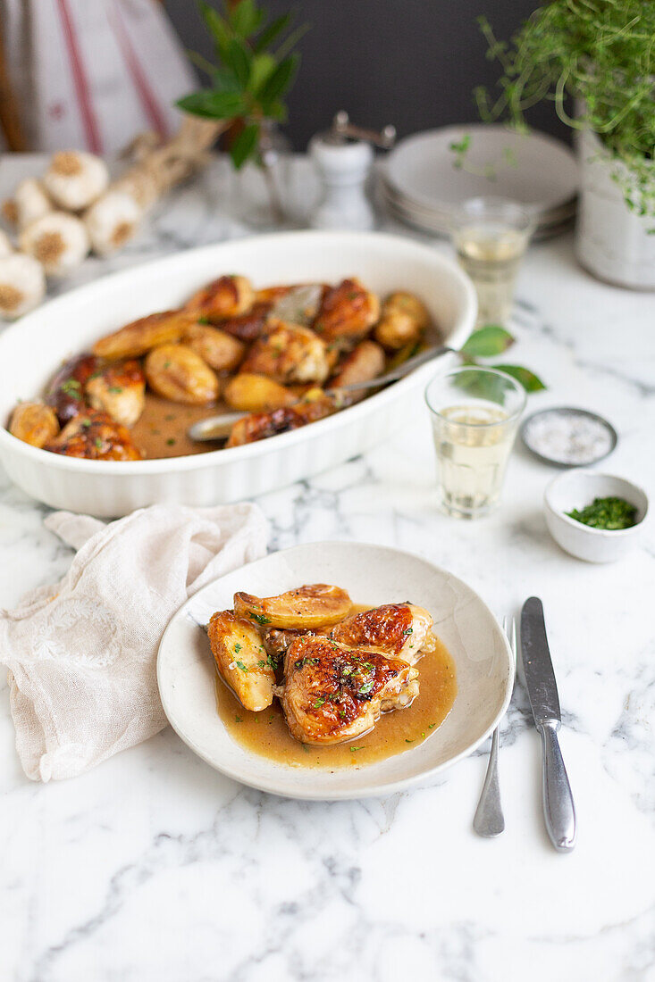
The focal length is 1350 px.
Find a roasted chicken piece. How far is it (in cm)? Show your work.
Location: (340, 689)
Edge pixels: (281, 696), (415, 681)
Size in pixels = √((415 − 281)² + (696 − 681)²) = 135 px
Actual size ≈ 8.7 cm
Depth = focal length × actual size / size in pixels = 1350 × 8.7 / 135 = 87.0 cm
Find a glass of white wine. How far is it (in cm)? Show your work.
Location: (472, 436)
Edge pixels: (466, 517), (478, 370)
Size in pixels = √((478 − 466)² + (517 − 370)²) = 147 px
Actual size ≈ 12.0 cm
Depth = focal length × actual size / size in pixels = 1350 × 12.0 / 147 = 110.2 cm
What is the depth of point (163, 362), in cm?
122.3
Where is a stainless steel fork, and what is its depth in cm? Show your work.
Location: (491, 786)
Edge pixels: (485, 836), (510, 617)
Size in pixels = √((510 − 485)² + (836 − 617)²) = 220 px
Actual size ≈ 14.3 cm
Depth = focal length × actual size / size in pixels = 1350 × 14.3 / 220 = 87.8 cm
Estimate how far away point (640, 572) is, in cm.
105.2
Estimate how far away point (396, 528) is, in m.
1.106
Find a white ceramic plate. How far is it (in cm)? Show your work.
Location: (364, 586)
Edge pixels: (157, 680), (511, 657)
Size in pixels = √((511 − 157)² + (680 − 657)²) = 355 px
Actual size ≈ 24.3 cm
Depth = focal length × actual size / size in pixels = 1350 × 24.3 / 355 = 92.4 cm
